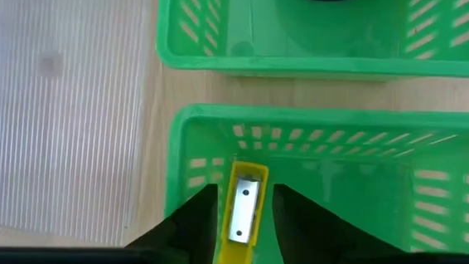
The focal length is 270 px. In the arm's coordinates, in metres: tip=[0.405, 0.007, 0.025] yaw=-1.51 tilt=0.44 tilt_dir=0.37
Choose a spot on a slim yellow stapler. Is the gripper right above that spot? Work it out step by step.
Slim yellow stapler: at (243, 214)
Spot straight below the gripper: (245, 192)
Error right in the image ≈ -0.002 m
Error up in the image ≈ -0.009 m
Image right, in the arm's axes = (cos(yaw), sin(yaw)) = (cos(-1.51), sin(-1.51)) = (0.061, -0.998)
Image up, in the arm's axes = (-sin(yaw), cos(yaw)) = (0.998, 0.061)
Move = error right × image right + error up × image up = -0.002 × (0.061, -0.998) + (-0.009) × (0.998, 0.061) = (-0.009, 0.001) m
Target = tip + move = (0.405, 0.007) + (-0.009, 0.001) = (0.396, 0.008) m
Length of the move = √((-0.009)² + 0.001²) = 0.009 m
Lined up (within 0.02 m)? 0.009 < 0.02, so yes
